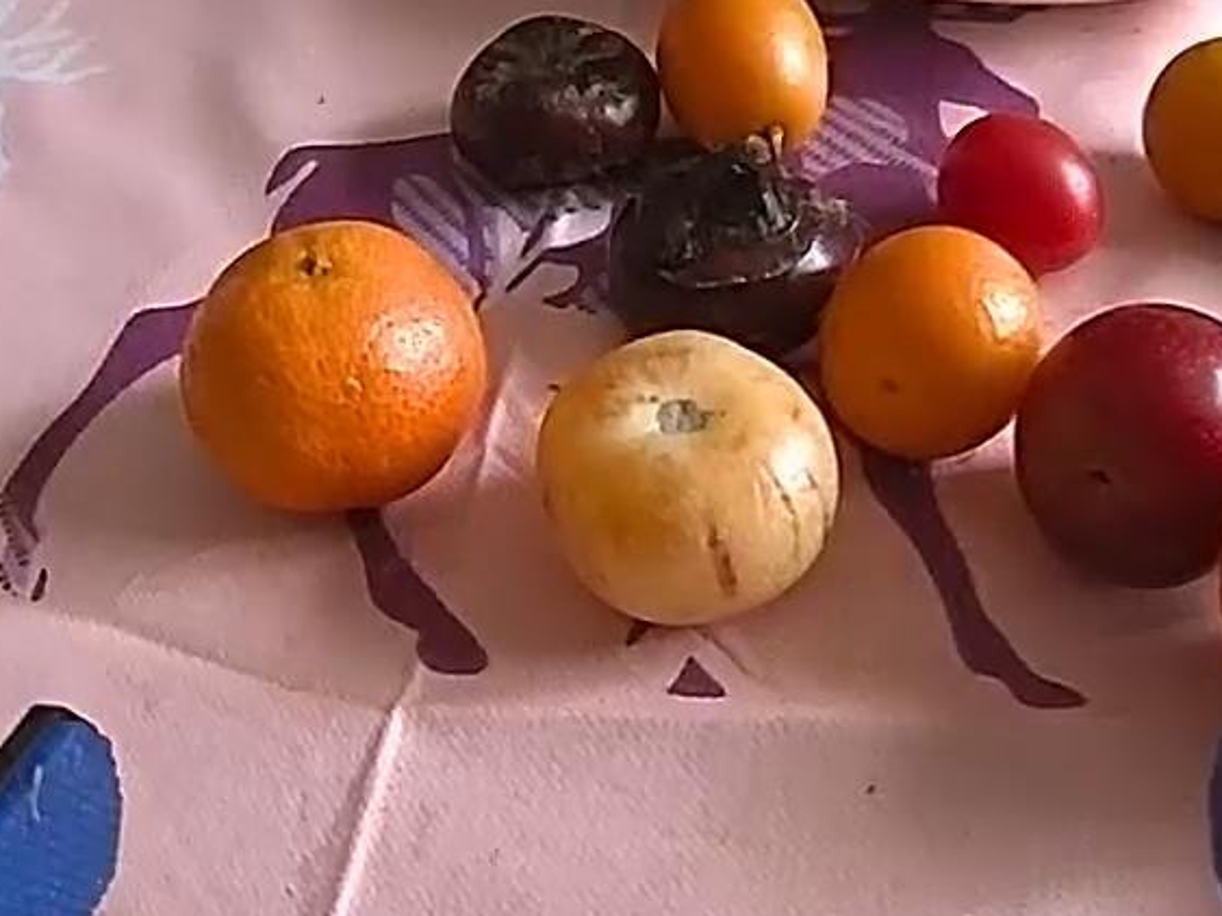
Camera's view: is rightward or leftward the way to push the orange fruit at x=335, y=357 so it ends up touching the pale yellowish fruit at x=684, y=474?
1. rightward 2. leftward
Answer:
1.
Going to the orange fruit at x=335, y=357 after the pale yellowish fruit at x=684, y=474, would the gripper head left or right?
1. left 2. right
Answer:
1.
